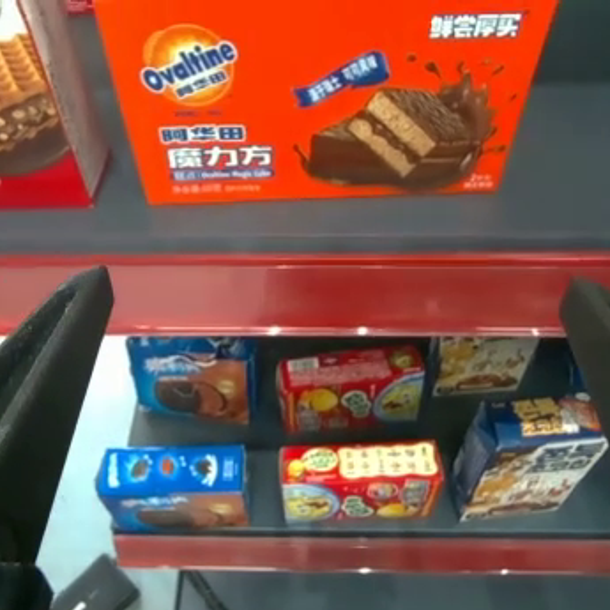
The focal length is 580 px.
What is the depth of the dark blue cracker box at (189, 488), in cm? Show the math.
Actual size ~ 12.9 cm
Endpoints: (98, 491), (243, 487)
Size in pixels = sqrt((243 - 98)**2 + (491 - 487)**2) = 145 px
Depth = focal length * actual size / size in pixels = 580 * 12.9 / 145 = 51.6 cm
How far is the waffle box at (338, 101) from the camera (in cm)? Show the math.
Actual size ~ 16.6 cm
Endpoints: (121, 101), (526, 101)
Size in pixels = 526 - 121 = 405 px
Depth = focal length * actual size / size in pixels = 580 * 16.6 / 405 = 23.8 cm
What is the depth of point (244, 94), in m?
0.231
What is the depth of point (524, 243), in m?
0.260
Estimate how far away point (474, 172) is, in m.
0.265
